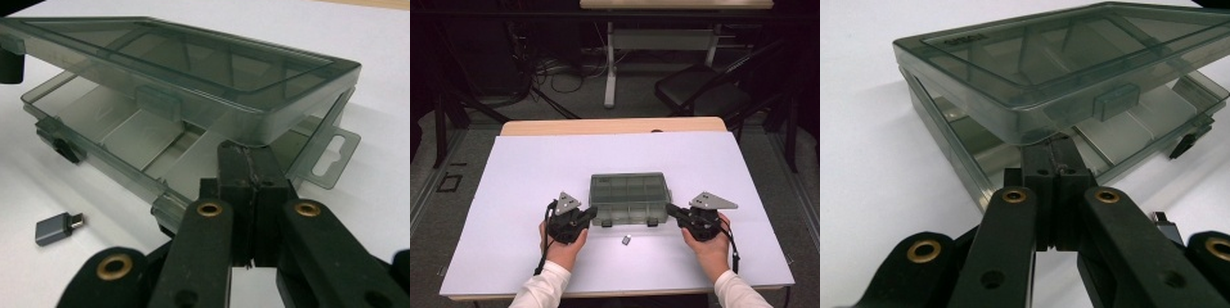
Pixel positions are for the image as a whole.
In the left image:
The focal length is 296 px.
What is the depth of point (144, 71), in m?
0.109
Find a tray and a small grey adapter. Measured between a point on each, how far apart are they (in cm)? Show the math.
Tray: pixel (135, 135), depth ≈ 18.8 cm
Small grey adapter: pixel (56, 227), depth ≈ 17.0 cm
Offset in the image plane ≈ 6.8 cm
Depth offset = 18.8 − 17.0 = 1.8 cm
Distance = √(offset in the image plane² + depth offset²) = √(6.8² + 1.8²) = 7.0 cm
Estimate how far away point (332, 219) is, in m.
0.066
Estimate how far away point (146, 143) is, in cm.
19.8
